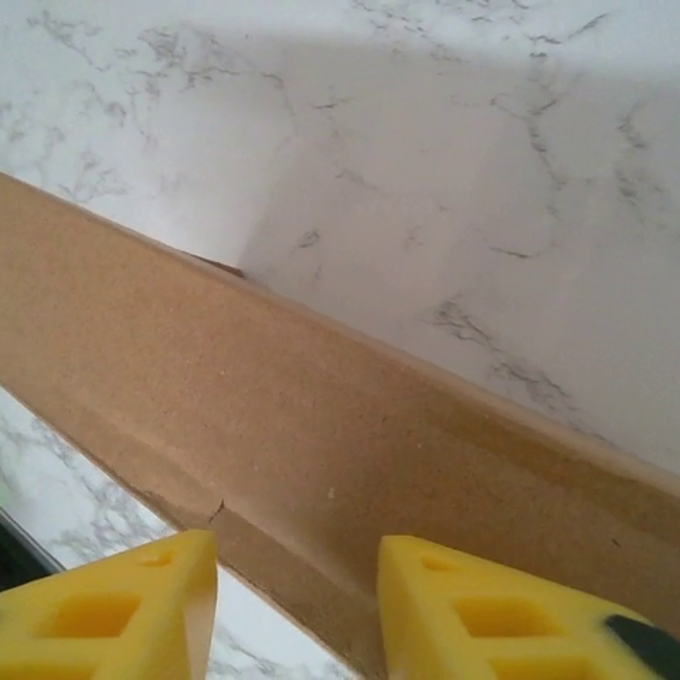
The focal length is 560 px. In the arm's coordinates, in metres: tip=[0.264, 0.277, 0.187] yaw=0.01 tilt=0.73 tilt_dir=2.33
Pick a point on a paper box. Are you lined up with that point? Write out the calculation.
Paper box: pixel (268, 411)
Going straight down, the gripper lands at: (331, 544)
Gap right in the picture ≈ -0.015 m
Gap up in the picture ≈ 0.024 m
Picture right, in the arm's axes = (cos(yaw), sin(yaw)) = (cos(0.01), sin(0.01)) = (1.000, 0.010)
Picture up, in the arm's axes = (-sin(yaw), cos(yaw)) = (-0.010, 1.000)
Move = gap right × picture right + gap up × picture up = -0.015 × (1.000, 0.010) + 0.024 × (-0.010, 1.000) = (-0.015, 0.024) m
Goal = tip + move = (0.264, 0.277) + (-0.015, 0.024) = (0.249, 0.301) m
Distance to move = √((-0.015)² + 0.024²) = 0.028 m
Lined up (within 0.02 m)? 0.028 ≥ 0.02, so no
